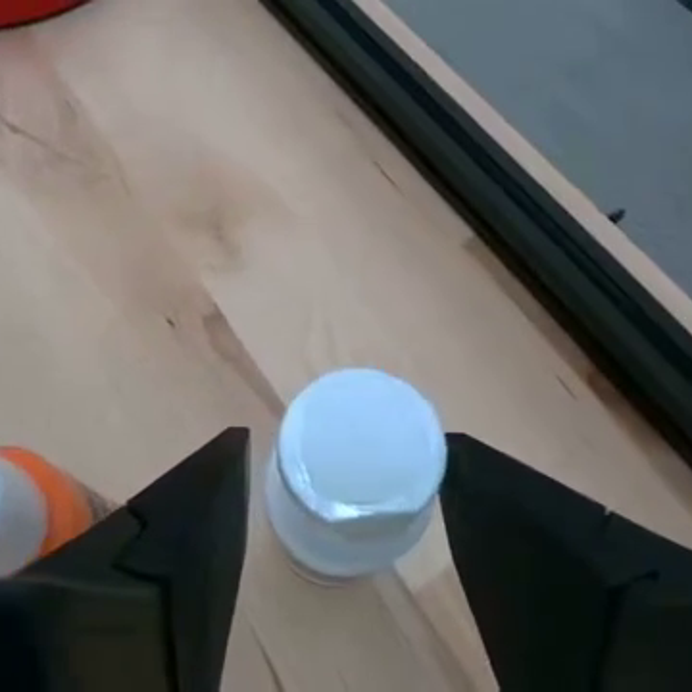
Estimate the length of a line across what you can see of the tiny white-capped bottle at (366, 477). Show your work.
True size ≈ 2.7 cm
Edge pixels: (273, 450), (436, 499)
Size in the image = sqrt((436 - 273)^2 + (499 - 450)^2) = 170 px
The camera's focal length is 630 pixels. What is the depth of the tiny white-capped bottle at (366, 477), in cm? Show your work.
Distance from the camera = focal length * true size / size in the image = 630 * 2.7 / 170 = 10.0 cm
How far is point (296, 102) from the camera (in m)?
0.257
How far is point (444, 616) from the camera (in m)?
0.179
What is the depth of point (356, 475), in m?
0.097
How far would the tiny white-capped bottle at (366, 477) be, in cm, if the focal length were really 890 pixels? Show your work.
Distance from the camera = focal length * true size / size in the image = 890 * 2.7 / 170 = 14.1 cm
